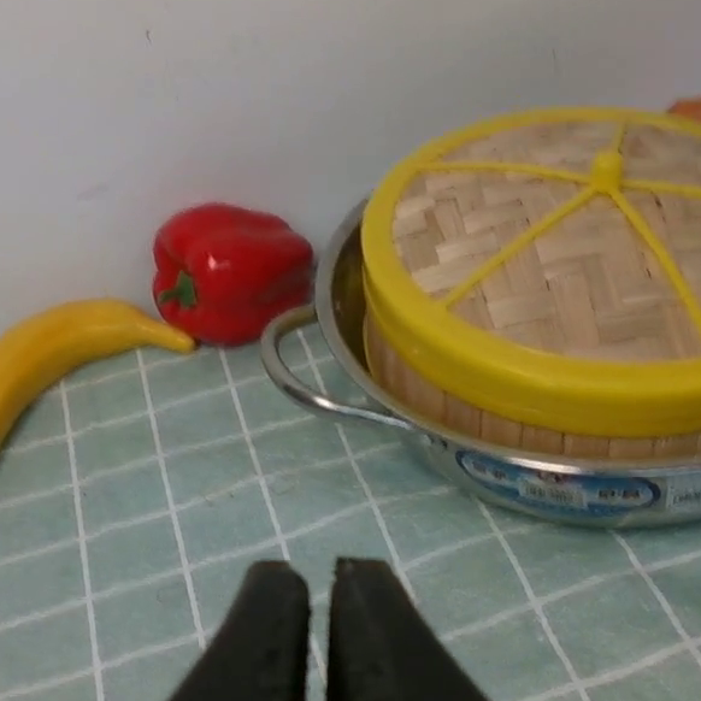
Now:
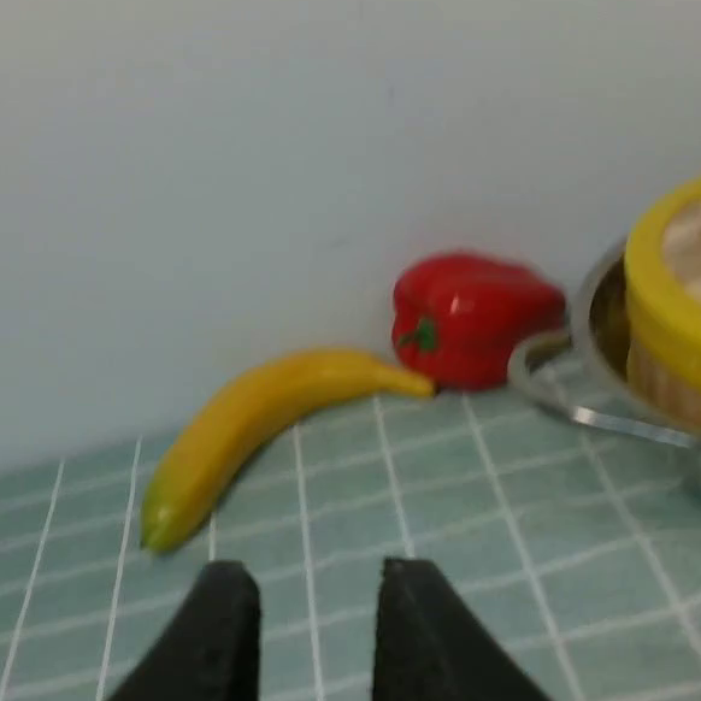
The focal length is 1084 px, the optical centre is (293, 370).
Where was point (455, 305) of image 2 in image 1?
[212, 262]
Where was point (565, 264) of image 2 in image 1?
[314, 217]
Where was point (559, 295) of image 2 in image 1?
[309, 250]
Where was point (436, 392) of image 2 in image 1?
[196, 347]
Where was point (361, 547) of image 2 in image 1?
[131, 517]
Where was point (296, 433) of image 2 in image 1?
[63, 390]
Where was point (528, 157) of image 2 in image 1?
[272, 122]
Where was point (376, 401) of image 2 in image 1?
[139, 356]
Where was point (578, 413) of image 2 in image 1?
[319, 399]
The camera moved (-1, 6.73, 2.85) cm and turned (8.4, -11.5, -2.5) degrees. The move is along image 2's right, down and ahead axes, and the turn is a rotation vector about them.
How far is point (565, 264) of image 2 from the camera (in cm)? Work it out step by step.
In image 1: (314, 217)
Lens distortion: small
Without the rotation = (314, 217) rotated by (-8.4, 11.5, 2.5) degrees = (538, 382)
Parallax in y = 382 − 264 = 118 px
Pixels from centre = 382 − 370 = 12 px
Depth = (focal length × move down − pixels from centre × move ahead) / parallax = (1084 × 6.73 − 12 × 2.85) / 118 = (7295.32 − 34.2) / 118 = 7261.12 / 118 = 61.5 cm
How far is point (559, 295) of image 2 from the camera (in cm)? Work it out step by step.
In image 1: (309, 250)
Lens distortion: small
Without the rotation = (309, 250) rotated by (-8.4, 11.5, 2.5) degrees = (532, 415)
Parallax in y = 415 − 295 = 120 px
Pixels from centre = 415 − 370 = 45 px
Depth = (focal length × move down − pixels from centre × move ahead) / parallax = (1084 × 6.73 − 45 × 2.85) / 120 = (7295.32 − 128.25) / 120 = 7167.07 / 120 = 59.7 cm
